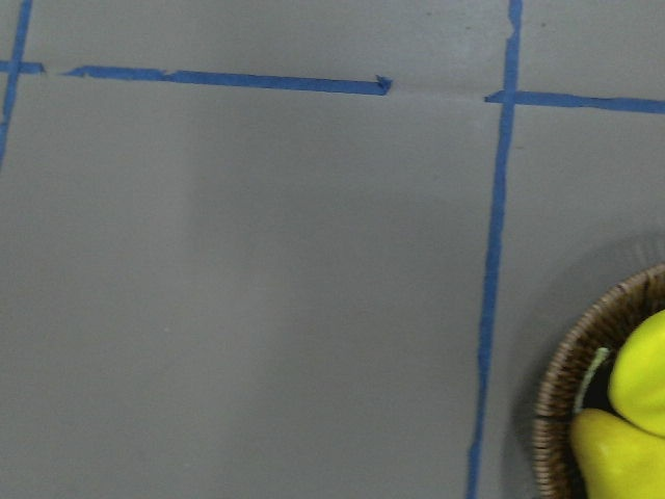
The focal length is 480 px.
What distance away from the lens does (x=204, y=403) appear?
355 mm

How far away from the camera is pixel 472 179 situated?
0.352 metres

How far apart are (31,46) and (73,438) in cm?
31.6

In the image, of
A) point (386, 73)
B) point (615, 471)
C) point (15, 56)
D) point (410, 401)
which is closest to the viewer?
point (615, 471)

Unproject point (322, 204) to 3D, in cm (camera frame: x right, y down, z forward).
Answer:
(-0.8, -3.3, 36.1)

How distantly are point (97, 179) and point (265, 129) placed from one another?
0.139m

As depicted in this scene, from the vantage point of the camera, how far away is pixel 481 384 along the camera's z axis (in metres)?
0.338

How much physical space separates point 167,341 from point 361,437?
0.523 ft

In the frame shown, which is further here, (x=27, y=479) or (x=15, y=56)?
(x=15, y=56)

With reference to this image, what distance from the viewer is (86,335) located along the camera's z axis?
36.8cm

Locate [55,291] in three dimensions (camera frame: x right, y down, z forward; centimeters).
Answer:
(-21.6, 3.4, 37.3)

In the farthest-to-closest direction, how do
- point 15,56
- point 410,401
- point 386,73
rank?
point 15,56 → point 386,73 → point 410,401

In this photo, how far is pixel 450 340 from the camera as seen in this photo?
13.50 inches

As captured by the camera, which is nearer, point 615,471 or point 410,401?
point 615,471

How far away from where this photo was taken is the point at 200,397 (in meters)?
0.356

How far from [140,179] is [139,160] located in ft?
0.049

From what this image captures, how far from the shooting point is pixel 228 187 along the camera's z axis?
0.369m

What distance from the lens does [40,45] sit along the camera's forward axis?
15.52 inches

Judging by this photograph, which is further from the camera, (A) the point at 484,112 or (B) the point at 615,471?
(A) the point at 484,112

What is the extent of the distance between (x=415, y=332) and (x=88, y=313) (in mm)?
248

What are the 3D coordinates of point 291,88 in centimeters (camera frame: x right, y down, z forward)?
(-3.3, -12.3, 37.2)

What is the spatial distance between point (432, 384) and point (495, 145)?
0.179 metres

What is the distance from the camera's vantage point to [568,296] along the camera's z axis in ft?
1.109
